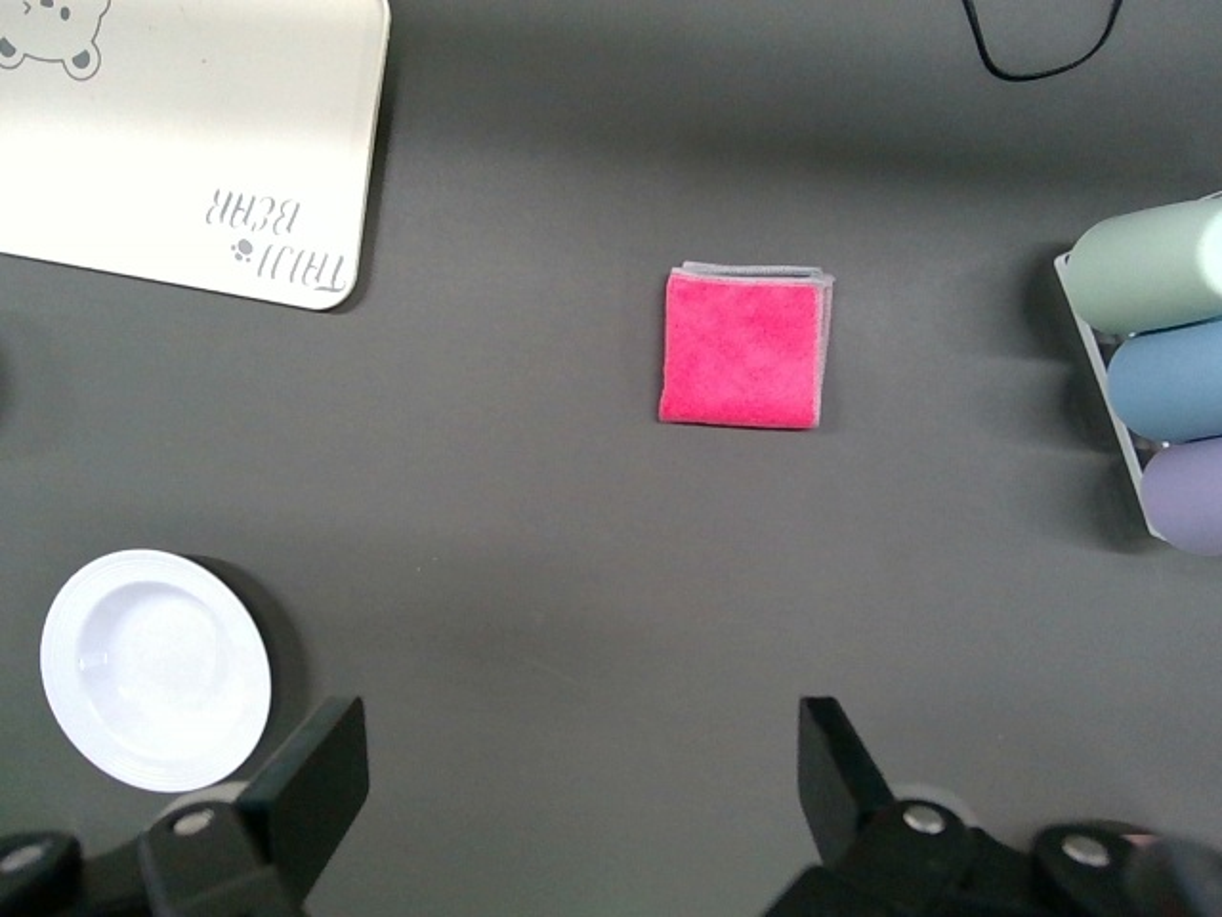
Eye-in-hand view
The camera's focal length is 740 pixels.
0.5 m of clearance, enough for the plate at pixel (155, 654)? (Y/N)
Y.
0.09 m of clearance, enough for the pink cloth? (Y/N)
N.
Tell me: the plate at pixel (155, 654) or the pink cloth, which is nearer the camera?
pink cloth
